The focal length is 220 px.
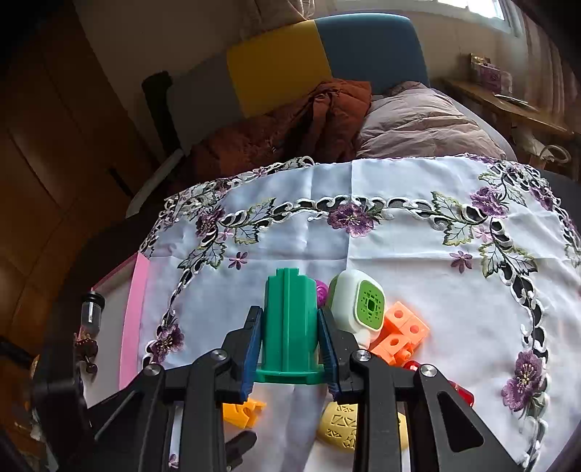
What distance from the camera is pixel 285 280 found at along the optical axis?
4.40 inches

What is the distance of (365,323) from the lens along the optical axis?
0.499 ft

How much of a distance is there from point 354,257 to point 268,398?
0.164 m

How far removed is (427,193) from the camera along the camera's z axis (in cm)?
25.5

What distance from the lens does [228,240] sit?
0.306m

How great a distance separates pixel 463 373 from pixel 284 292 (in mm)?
170

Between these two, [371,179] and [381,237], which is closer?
[381,237]

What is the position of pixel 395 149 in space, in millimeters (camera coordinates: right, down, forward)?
(221, -218, 391)

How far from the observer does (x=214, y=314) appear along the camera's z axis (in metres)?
0.235

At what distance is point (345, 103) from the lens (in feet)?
1.519

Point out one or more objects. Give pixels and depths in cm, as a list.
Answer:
- embroidered white tablecloth [399, 240]: 22.8 cm
- mauve quilt [425, 123]: 36.0 cm
- white-and-green block [360, 305]: 15.4 cm
- rust-brown garment [309, 123]: 49.3 cm
- flange [289, 320]: 10.4 cm

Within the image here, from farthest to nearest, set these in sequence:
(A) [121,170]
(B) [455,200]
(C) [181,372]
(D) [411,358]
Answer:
(A) [121,170] > (B) [455,200] > (D) [411,358] > (C) [181,372]

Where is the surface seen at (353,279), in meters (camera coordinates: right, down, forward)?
(0.049, 0.019, 0.166)

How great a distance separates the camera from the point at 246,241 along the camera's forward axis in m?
0.294

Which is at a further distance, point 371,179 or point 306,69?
point 306,69

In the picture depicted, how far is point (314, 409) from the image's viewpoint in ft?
0.492

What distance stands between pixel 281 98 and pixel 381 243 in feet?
2.424

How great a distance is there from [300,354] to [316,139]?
1.735ft
